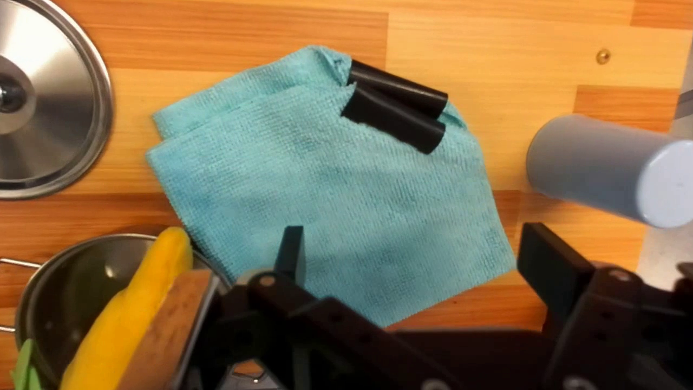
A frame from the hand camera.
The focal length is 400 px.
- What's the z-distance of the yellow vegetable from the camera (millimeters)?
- 172 millimetres.
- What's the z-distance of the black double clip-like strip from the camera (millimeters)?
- 206 millimetres.
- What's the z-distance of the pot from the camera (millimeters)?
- 206 millimetres.
